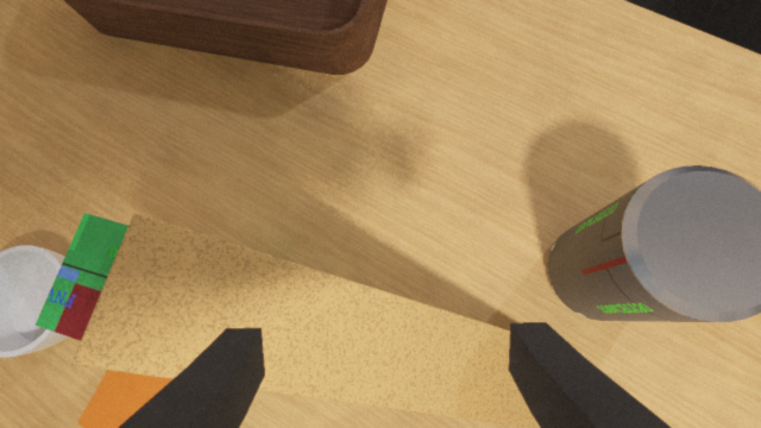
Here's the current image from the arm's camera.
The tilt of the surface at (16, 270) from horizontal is 76°.
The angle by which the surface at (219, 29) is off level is 90°.
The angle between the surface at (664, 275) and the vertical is 90°.
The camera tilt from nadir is 15°.
